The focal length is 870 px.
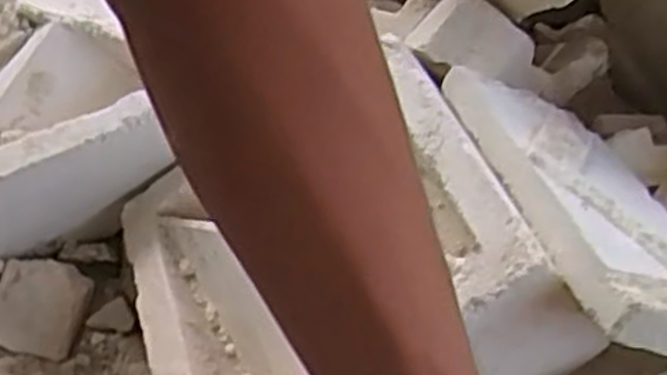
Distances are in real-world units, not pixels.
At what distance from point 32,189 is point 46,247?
5.9cm

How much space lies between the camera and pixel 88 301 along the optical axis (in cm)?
53.1

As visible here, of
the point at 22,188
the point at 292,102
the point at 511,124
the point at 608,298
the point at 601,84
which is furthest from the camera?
the point at 601,84

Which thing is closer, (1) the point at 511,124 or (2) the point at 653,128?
(1) the point at 511,124

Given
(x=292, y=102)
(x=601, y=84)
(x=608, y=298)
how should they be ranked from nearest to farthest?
(x=292, y=102)
(x=608, y=298)
(x=601, y=84)

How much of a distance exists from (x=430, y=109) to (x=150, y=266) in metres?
0.179

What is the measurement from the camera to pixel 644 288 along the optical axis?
0.367 m

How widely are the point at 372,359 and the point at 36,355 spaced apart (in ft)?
1.093

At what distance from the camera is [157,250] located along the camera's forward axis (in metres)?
0.499

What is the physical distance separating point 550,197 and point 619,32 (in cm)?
20.8

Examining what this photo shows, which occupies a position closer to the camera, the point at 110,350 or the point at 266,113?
the point at 266,113

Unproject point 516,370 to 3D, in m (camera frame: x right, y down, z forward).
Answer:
(0.086, 0.086, 0.413)

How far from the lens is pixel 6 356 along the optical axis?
52.7 cm

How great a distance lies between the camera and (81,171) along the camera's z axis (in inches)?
20.05

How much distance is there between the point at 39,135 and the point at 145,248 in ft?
0.289

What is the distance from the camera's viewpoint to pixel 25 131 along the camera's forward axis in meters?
0.511

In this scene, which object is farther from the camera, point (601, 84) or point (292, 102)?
point (601, 84)

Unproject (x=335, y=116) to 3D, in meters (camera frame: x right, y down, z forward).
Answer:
(0.001, -0.019, 0.228)

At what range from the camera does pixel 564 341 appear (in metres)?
0.413

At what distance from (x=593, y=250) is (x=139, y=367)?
0.271 m

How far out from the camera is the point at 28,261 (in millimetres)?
541

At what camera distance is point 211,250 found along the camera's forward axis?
0.493 m

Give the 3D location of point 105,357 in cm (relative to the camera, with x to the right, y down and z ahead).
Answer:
(-13.2, 9.8, 51.7)
